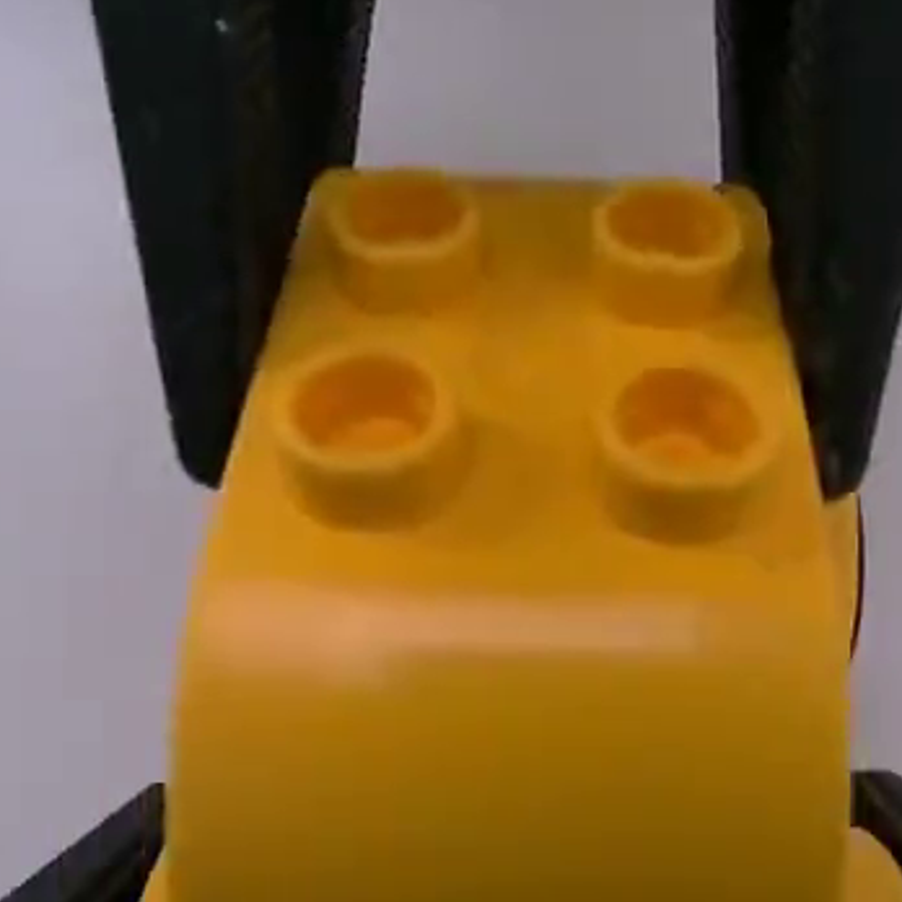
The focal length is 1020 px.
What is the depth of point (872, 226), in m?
0.058
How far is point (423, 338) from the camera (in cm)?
6.2
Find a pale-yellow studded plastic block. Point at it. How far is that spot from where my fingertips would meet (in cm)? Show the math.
Where the fingertips would meet: pixel (529, 836), depth: about 9.5 cm
Pale-yellow studded plastic block: pixel (509, 734), depth: about 4.8 cm
Ahead = object depth - fingertip depth = 4.8 - 9.5 = -4.7 cm
Right of the fingertips: about -0.1 cm
Down from the fingertips: about -2.2 cm
Straight-line distance = sqrt(ahead^2 + right^2 + down^2) = sqrt((-4.7)^2 + (-0.1)^2 + (-2.2)^2) = 5.2 cm
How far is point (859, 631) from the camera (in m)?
0.121
